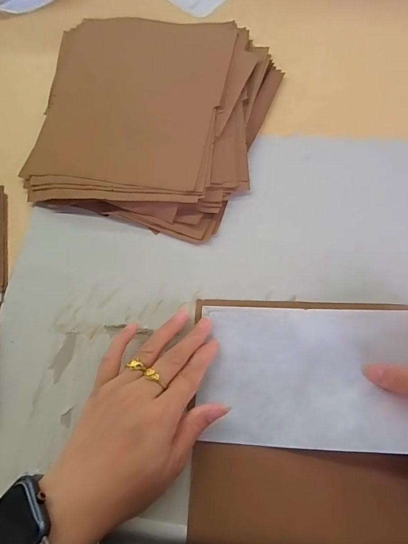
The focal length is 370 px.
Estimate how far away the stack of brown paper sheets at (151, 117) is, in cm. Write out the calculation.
Opposite edges: (218, 22), (154, 232)
Physical size: about 23.9 cm
Apparent size = sqrt((218 - 154)^2 + (232 - 22)^2) = 220 px
Distance = focal length * physical size / apparent size = 370 * 23.9 / 220 = 40.2 cm
